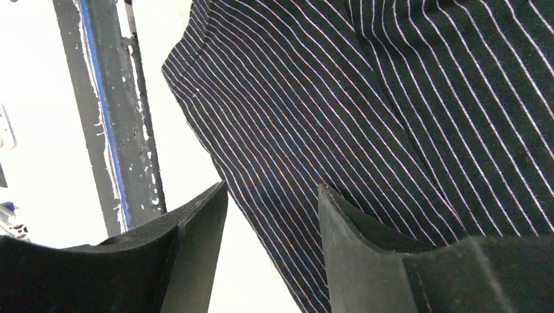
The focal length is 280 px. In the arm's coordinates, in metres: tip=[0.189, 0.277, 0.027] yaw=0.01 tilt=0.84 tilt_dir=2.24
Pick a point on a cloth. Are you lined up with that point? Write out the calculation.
Cloth: pixel (377, 98)
Going straight down, the gripper lands at: (287, 182)
Gap right in the picture ≈ 0.048 m
Gap up in the picture ≈ 0.048 m
Picture right, in the arm's axes = (cos(yaw), sin(yaw)) = (cos(0.01), sin(0.01)) = (1.000, 0.010)
Picture up, in the arm's axes = (-sin(yaw), cos(yaw)) = (-0.010, 1.000)
Move = gap right * picture right + gap up * picture up = 0.048 * (1.000, 0.010) + 0.048 * (-0.010, 1.000) = (0.048, 0.048) m
New position = tip + move = (0.189, 0.277) + (0.048, 0.048) = (0.237, 0.325) m
Length of the move = sqrt(0.048^2 + 0.048^2) = 0.068 m
Lined up (within 0.02 m)? 0.068 >= 0.02, so no
